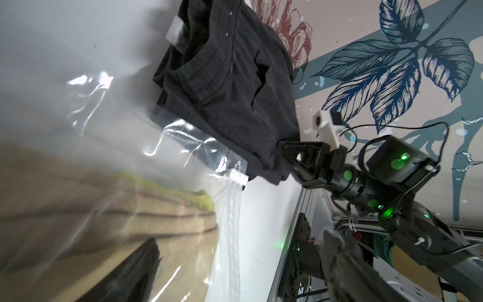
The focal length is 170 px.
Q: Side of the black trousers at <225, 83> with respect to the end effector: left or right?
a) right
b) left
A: b
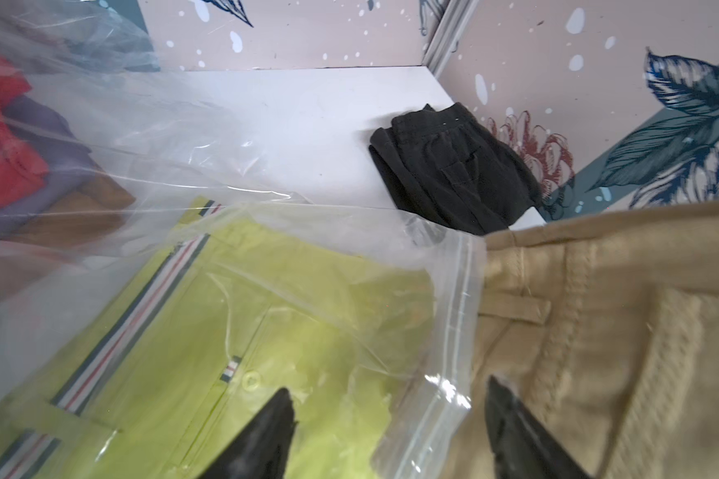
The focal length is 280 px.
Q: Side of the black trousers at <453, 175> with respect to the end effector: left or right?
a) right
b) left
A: a
